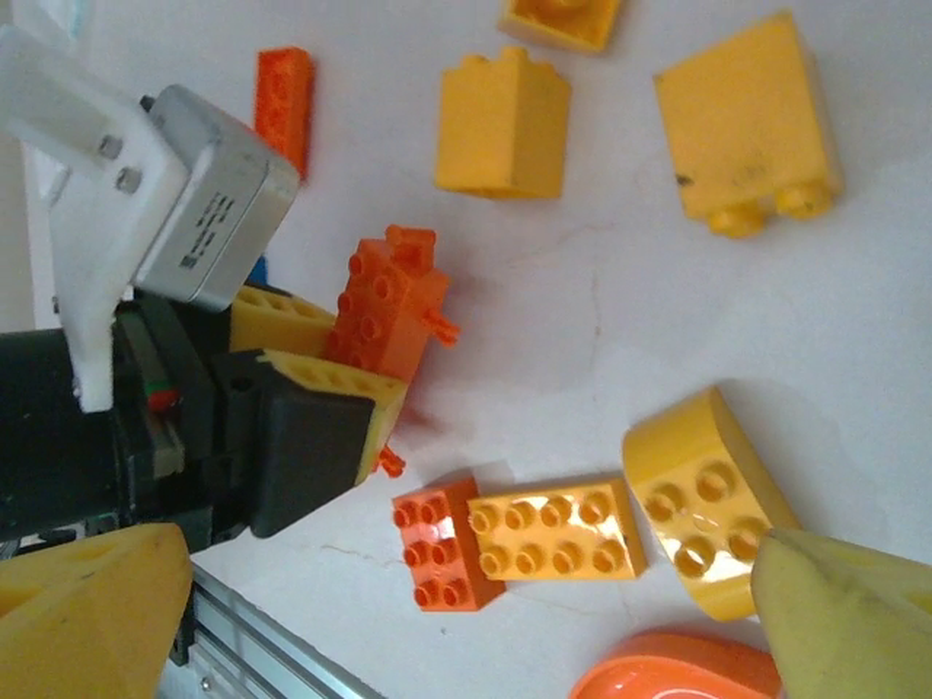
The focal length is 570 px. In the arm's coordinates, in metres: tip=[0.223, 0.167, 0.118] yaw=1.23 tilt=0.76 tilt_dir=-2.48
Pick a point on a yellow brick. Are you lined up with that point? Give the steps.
Yellow brick: at (561, 532)
Spot straight below the gripper: (668, 447)
Gap right in the image ≈ -0.039 m
Gap up in the image ≈ -0.038 m
Image right, in the arm's axes = (cos(yaw), sin(yaw)) = (cos(1.23), sin(1.23)) = (0.334, 0.942)
Image up, in the arm's axes = (-sin(yaw), cos(yaw)) = (-0.942, 0.334)
Move = gap right × image right + gap up × image up = -0.039 × (0.334, 0.942) + (-0.038) × (-0.942, 0.334) = (0.023, -0.049) m
New position = tip + move = (0.223, 0.167) + (0.023, -0.049) = (0.246, 0.118) m
Distance to move = √(0.023² + (-0.049)²) = 0.054 m
Lined up (within 0.02 m)? 0.054 ≥ 0.02, so no
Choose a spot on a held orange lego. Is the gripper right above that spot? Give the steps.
Held orange lego: at (382, 299)
Spot straight below the gripper: (668, 447)
Gap right in the image ≈ -0.094 m
Gap up in the image ≈ 0.042 m
Image right, in the arm's axes = (cos(yaw), sin(yaw)) = (cos(1.23), sin(1.23)) = (0.334, 0.942)
Image up, in the arm's axes = (-sin(yaw), cos(yaw)) = (-0.942, 0.334)
Move = gap right × image right + gap up × image up = -0.094 × (0.334, 0.942) + 0.042 × (-0.942, 0.334) = (-0.071, -0.075) m
New position = tip + move = (0.223, 0.167) + (-0.071, -0.075) = (0.152, 0.092) m
Distance to move = √((-0.071)² + (-0.075)²) = 0.103 m
Lined up (within 0.02 m)? 0.103 ≥ 0.02, so no
